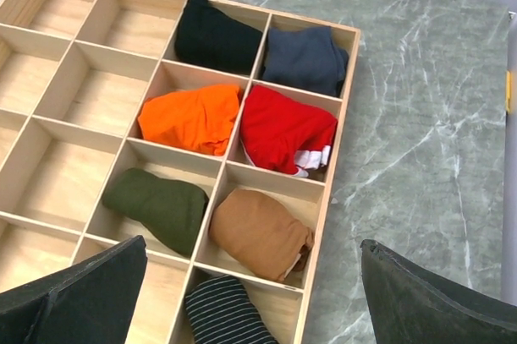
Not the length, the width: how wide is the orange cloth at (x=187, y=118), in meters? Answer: Roughly 0.100 meters.
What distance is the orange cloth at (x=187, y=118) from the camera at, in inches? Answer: 15.7 inches or so.
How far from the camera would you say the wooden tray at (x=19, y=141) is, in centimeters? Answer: About 38.4 centimeters.
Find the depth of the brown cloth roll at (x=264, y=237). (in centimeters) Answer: Close to 35.6 centimeters.
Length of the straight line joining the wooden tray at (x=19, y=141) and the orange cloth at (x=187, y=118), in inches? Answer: Straight line: 7.0 inches.
